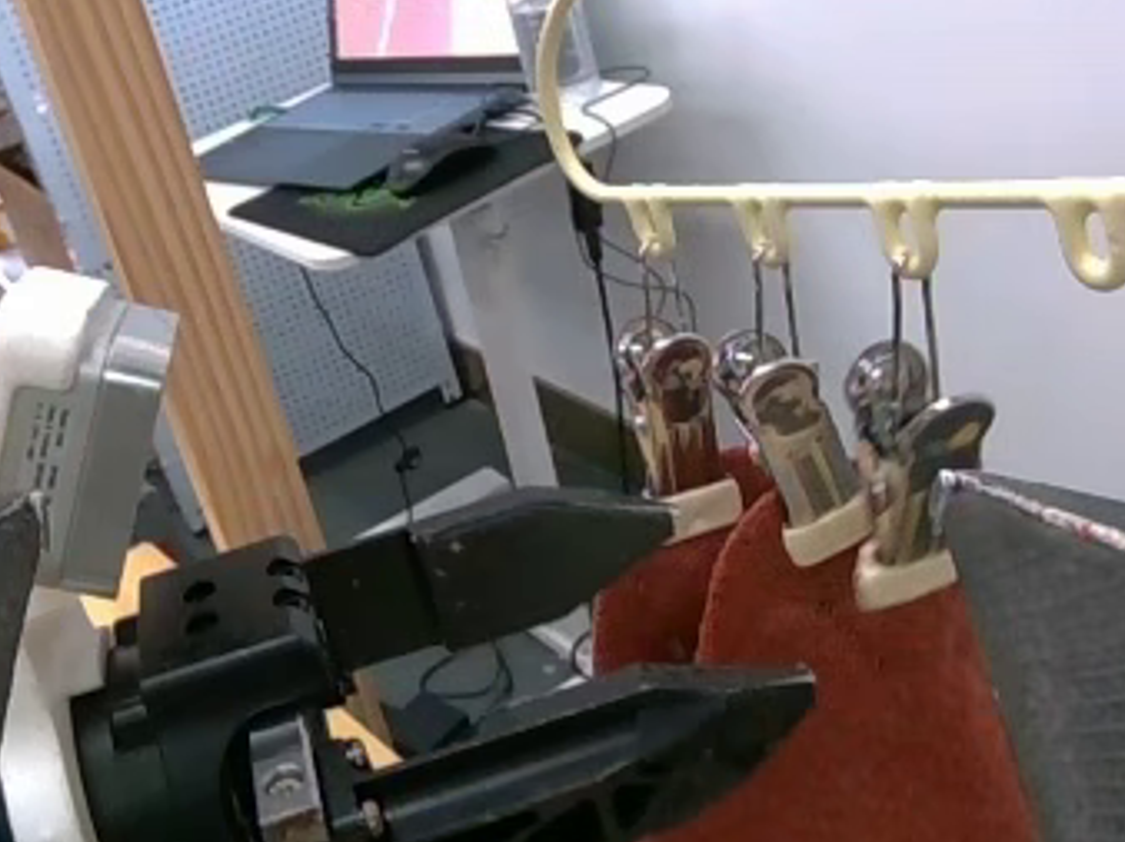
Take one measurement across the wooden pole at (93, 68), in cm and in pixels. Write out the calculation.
Real span ≈ 4.6 cm
Edges: (49, 84), (156, 47)
Span in the image = √((156 − 49)² + (84 − 47)²) = 113 px
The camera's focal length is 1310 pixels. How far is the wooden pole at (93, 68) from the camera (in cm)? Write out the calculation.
Distance from the camera = focal length × real span ÷ span in the image = 1310 × 4.6 ÷ 113 = 53.3 cm
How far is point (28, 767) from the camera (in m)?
0.199
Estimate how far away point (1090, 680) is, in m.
0.084
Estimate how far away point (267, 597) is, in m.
0.221
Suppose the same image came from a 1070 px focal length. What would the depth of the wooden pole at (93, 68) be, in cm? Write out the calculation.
Distance from the camera = focal length × real span ÷ span in the image = 1070 × 4.6 ÷ 113 = 43.6 cm
